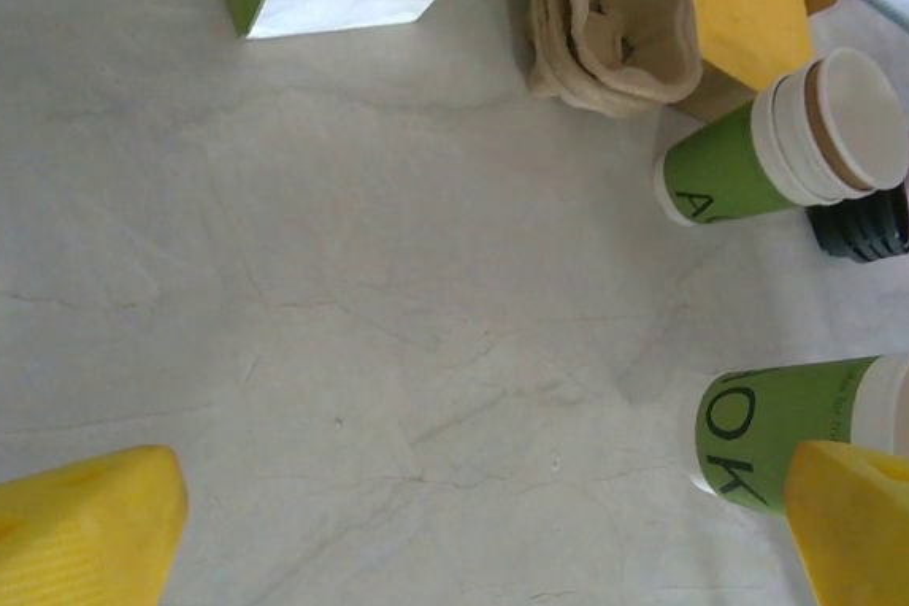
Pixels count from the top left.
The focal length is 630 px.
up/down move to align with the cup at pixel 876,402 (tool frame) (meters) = down 0.093
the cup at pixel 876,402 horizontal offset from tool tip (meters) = right 0.158
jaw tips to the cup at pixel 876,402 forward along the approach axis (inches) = 4.9
